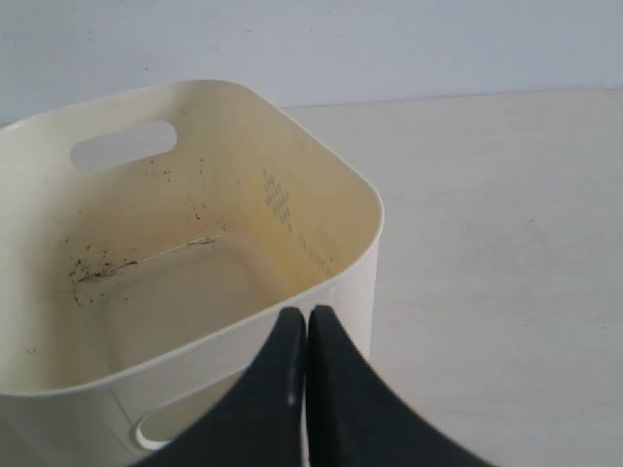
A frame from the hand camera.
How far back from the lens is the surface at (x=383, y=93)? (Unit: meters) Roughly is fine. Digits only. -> 0.65
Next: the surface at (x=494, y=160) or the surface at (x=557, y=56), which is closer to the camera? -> surface at (x=494, y=160)
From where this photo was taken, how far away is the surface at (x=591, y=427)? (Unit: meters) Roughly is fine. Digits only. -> 0.27
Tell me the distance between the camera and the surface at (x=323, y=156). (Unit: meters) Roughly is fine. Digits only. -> 0.27
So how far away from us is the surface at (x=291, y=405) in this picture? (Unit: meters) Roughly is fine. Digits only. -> 0.07
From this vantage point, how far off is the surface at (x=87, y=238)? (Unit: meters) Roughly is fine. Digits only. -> 0.37
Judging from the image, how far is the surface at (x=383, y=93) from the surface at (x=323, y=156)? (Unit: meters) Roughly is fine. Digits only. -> 0.41
